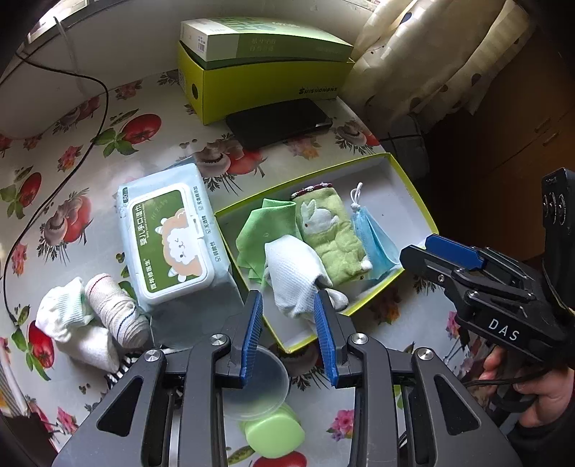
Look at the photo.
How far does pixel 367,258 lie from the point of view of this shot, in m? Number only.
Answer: 0.221
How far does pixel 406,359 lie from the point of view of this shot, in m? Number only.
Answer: 0.069
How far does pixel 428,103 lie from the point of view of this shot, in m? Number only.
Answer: 0.570
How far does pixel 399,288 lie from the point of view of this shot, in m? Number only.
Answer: 0.275
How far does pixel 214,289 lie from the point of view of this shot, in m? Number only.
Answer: 0.163
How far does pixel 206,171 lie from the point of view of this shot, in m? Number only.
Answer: 0.256
